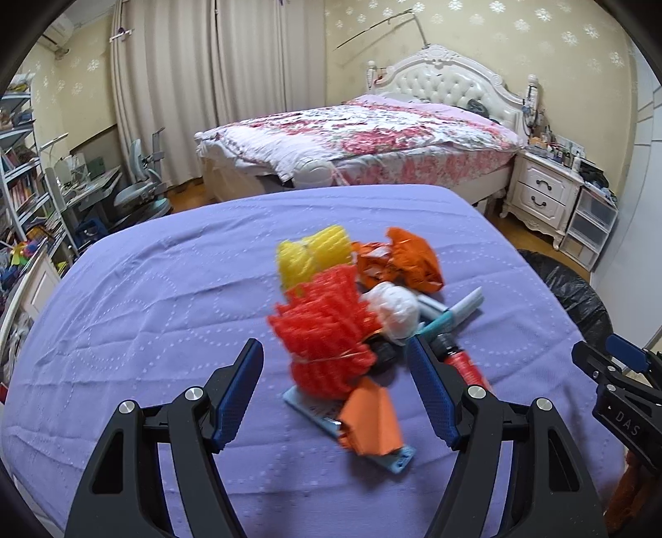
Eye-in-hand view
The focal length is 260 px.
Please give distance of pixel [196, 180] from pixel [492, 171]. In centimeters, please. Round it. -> approx. 278 centimeters
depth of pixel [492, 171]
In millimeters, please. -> approx. 1180 millimeters
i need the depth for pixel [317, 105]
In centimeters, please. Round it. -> approx. 267 centimeters
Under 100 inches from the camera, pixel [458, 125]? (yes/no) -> yes
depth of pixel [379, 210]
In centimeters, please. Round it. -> approx. 34 centimeters
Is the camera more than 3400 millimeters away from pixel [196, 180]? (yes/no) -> no
